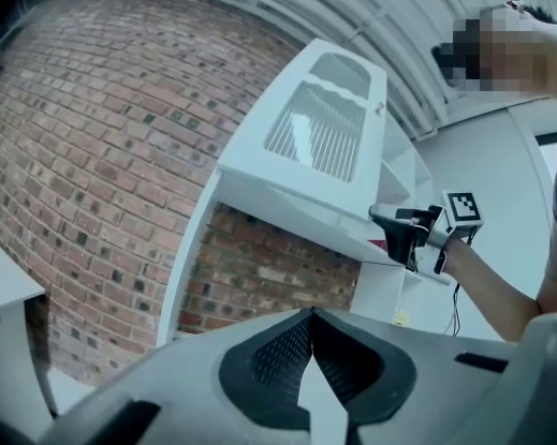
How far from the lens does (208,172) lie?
560 mm

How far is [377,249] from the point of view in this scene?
438 millimetres

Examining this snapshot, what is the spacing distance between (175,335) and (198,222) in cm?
40.5

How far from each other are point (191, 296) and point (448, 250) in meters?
0.684

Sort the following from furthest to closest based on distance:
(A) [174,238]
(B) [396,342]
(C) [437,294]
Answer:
(C) [437,294] → (A) [174,238] → (B) [396,342]

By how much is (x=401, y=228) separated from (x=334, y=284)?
58.4cm

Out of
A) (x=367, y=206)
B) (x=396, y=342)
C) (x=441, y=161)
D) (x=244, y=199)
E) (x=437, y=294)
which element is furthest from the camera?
(x=441, y=161)

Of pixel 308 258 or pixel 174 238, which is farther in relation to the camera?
pixel 308 258

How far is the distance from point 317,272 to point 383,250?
0.330m

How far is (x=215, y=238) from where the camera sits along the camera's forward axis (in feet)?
1.807

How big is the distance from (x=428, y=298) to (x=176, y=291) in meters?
1.030

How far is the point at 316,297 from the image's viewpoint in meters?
0.687

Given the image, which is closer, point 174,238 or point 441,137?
point 174,238

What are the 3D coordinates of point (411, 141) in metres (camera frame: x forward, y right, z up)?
(1.238, 1.331, 0.871)

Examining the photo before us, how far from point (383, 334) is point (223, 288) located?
0.573 metres

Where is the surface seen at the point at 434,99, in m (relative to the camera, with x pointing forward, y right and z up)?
(0.686, 1.080, 0.935)

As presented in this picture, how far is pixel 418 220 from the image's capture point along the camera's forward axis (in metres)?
0.205

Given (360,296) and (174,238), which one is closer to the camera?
(174,238)

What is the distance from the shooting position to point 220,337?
0.235 feet

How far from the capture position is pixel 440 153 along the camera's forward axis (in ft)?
3.083

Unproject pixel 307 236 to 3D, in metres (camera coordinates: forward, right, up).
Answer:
(0.569, 0.102, -0.050)

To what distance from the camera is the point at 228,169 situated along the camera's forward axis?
276 millimetres

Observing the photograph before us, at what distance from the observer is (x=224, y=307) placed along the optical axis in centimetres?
54.1
